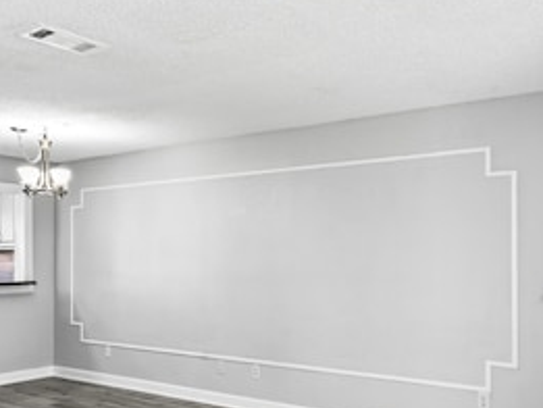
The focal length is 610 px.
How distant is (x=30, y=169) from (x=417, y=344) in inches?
131

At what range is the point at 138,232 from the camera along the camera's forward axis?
644 cm

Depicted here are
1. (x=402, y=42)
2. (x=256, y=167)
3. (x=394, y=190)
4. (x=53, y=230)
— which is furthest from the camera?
(x=53, y=230)

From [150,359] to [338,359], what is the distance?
2250mm

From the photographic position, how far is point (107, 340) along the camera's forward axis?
6.62m

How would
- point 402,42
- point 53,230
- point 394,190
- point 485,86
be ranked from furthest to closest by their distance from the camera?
point 53,230 > point 394,190 > point 485,86 > point 402,42

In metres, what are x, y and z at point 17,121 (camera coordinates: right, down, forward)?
(-2.00, -0.63, 5.15)

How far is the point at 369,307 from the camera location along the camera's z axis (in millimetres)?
4671

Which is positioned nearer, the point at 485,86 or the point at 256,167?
the point at 485,86

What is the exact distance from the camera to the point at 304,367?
4.99m

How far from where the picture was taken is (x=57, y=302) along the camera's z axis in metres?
7.23

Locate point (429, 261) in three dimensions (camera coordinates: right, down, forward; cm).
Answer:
(118, 43, 439)

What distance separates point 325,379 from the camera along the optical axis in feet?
16.0

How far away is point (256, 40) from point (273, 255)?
244 cm

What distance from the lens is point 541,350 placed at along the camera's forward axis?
12.6 ft

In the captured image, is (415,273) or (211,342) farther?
(211,342)

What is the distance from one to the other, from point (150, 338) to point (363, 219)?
2.71 metres

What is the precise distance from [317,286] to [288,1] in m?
2.76

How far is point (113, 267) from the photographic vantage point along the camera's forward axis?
663cm

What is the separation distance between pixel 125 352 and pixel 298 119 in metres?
3.19

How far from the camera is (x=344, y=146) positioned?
4954mm

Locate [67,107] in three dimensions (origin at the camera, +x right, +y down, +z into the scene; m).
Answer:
(-1.46, -0.68, 4.65)

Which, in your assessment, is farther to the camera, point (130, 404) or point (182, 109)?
point (130, 404)
